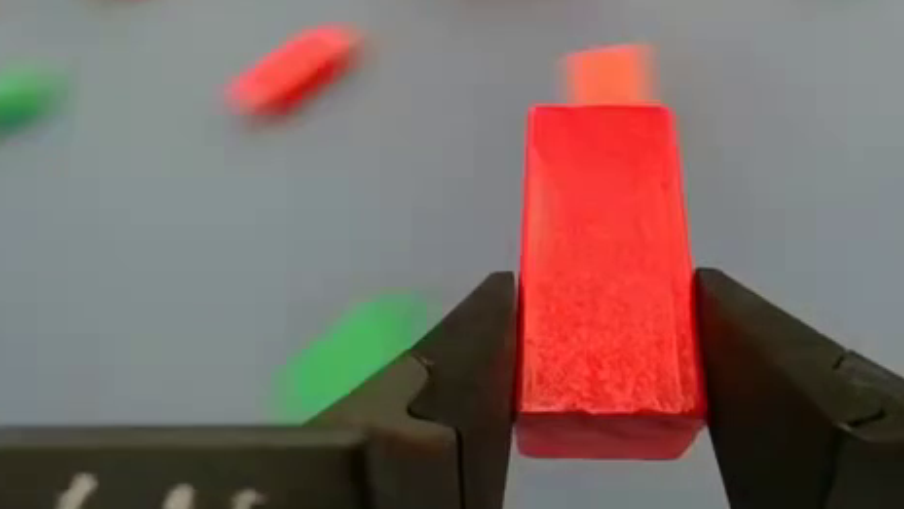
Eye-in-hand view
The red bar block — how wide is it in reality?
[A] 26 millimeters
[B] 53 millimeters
A
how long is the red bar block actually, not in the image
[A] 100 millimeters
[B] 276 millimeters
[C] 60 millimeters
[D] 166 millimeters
C
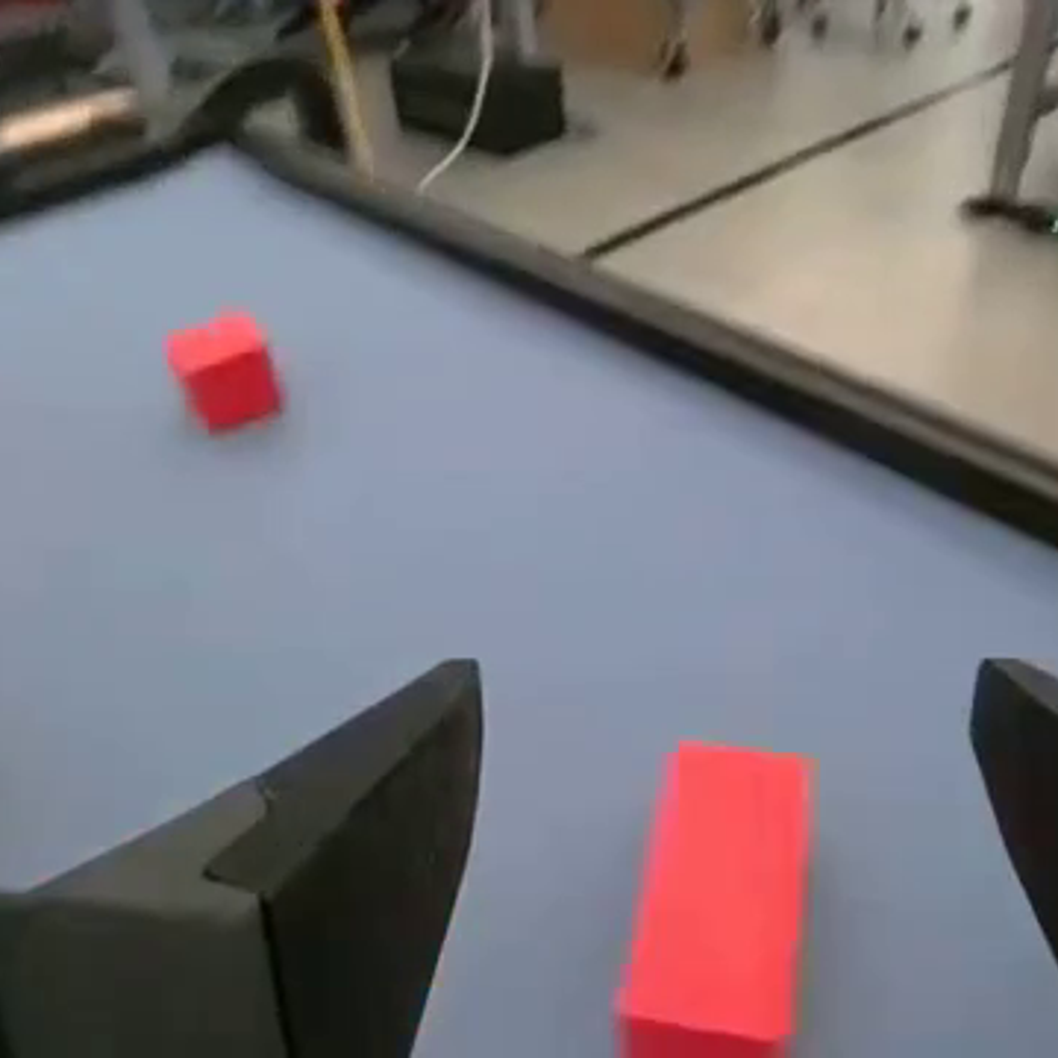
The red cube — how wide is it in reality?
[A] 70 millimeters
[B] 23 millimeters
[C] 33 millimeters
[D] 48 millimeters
C
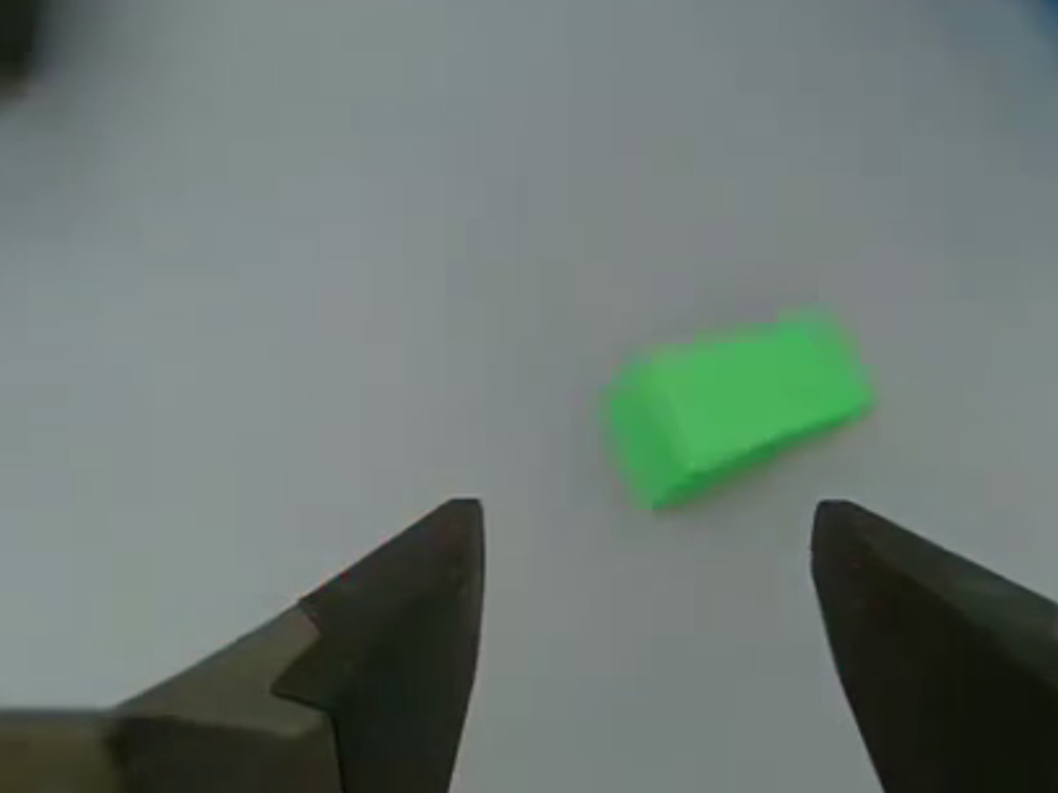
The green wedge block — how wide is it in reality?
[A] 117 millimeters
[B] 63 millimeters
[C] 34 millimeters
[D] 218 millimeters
C
